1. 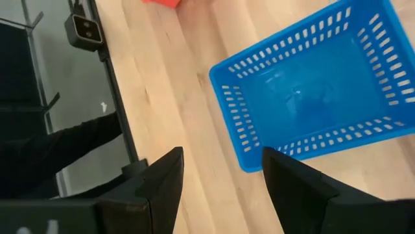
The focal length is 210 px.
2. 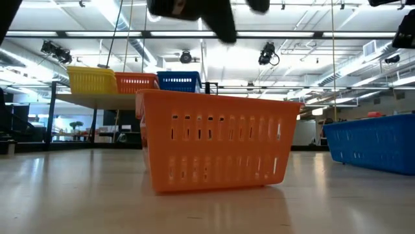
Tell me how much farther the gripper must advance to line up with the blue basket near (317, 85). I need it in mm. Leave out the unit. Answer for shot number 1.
128
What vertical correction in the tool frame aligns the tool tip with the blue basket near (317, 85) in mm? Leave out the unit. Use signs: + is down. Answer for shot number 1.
-9
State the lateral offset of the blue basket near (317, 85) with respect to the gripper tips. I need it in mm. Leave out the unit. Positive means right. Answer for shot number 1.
+110
